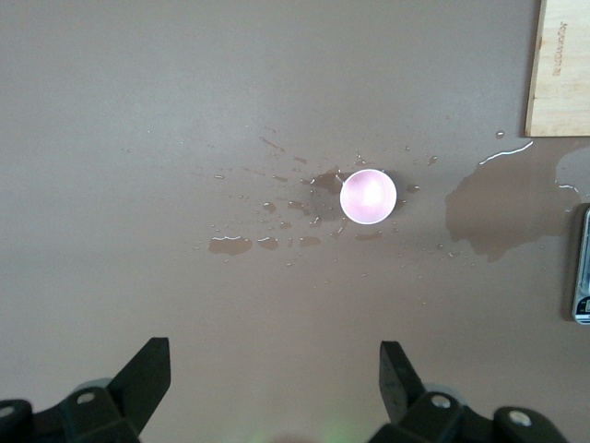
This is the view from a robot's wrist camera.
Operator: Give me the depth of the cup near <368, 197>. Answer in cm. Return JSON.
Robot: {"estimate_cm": 53.1}
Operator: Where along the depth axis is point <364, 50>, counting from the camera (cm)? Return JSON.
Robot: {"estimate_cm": 52.5}
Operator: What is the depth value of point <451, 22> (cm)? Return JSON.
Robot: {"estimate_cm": 51.2}
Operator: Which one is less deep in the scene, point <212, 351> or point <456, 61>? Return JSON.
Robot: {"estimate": "point <456, 61>"}
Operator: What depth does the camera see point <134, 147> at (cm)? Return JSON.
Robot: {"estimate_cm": 57.2}
